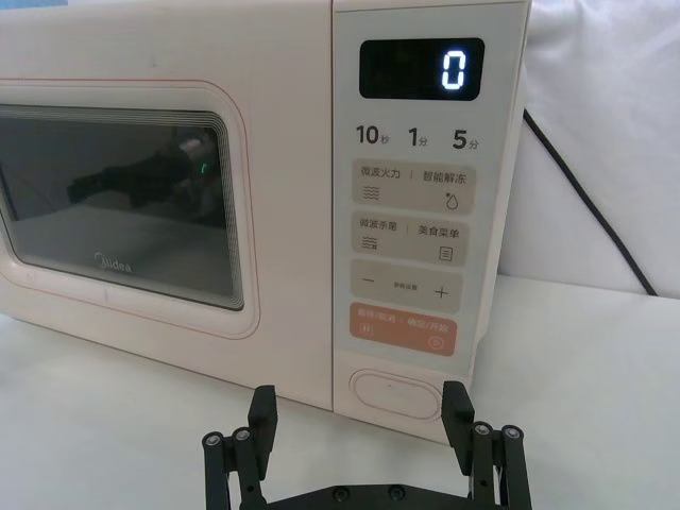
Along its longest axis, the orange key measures 5.9 cm.
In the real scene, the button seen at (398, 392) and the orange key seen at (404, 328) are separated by 4.6 cm, point to point.
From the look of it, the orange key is 23.1 cm from the camera.
